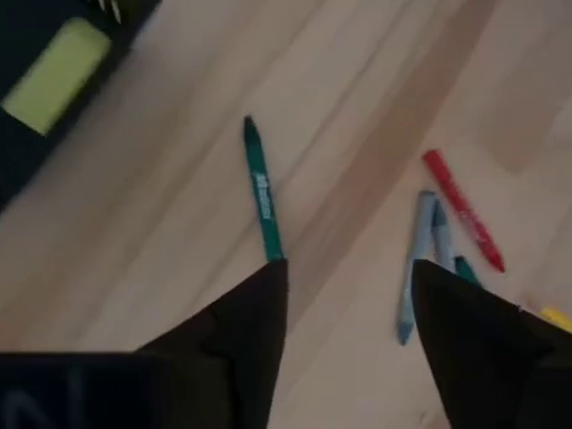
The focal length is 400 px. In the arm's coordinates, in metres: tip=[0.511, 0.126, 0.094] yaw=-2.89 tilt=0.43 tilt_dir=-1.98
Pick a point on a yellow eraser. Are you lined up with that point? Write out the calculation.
Yellow eraser: pixel (45, 89)
Where the gripper would land: (290, 248)
Error right in the picture ~ -0.104 m
Error up in the picture ~ 0.069 m
Picture right, in the arm's axes = (cos(yaw), sin(yaw)) = (cos(-2.89), sin(-2.89)) = (-0.969, -0.249)
Picture up, in the arm's axes = (-sin(yaw), cos(yaw)) = (0.249, -0.969)
Move = error right * picture right + error up * picture up = -0.104 * (-0.969, -0.249) + 0.069 * (0.249, -0.969) = (0.118, -0.041) m
Goal = tip + move = (0.511, 0.126) + (0.118, -0.041) = (0.629, 0.085) m
Length of the move = sqrt(0.118**2 + (-0.041)**2) = 0.125 m
Lined up (within 0.02 m)? 0.125 >= 0.02, so no
